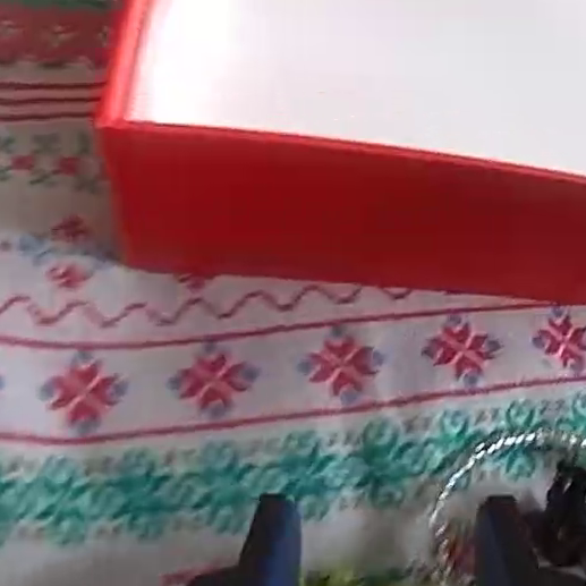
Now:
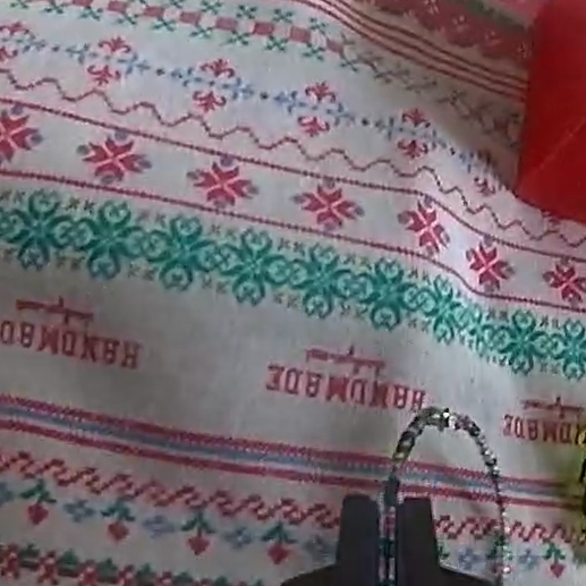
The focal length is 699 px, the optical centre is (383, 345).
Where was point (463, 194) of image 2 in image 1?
[30, 302]
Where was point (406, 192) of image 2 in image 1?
out of view
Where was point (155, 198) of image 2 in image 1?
out of view
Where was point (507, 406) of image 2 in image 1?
out of view
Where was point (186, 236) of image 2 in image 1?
out of view
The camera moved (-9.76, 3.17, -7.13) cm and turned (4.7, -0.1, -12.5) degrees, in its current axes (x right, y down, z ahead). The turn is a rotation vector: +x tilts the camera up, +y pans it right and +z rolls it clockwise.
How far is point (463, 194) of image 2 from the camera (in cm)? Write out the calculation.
Match in image 1: (30, 302)
Lens distortion: too large to triangulate
Estimated depth: about 21.0 cm
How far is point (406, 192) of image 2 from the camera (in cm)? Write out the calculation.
Match in image 1: out of view, so can't triangulate
Estimated depth: about 19.3 cm
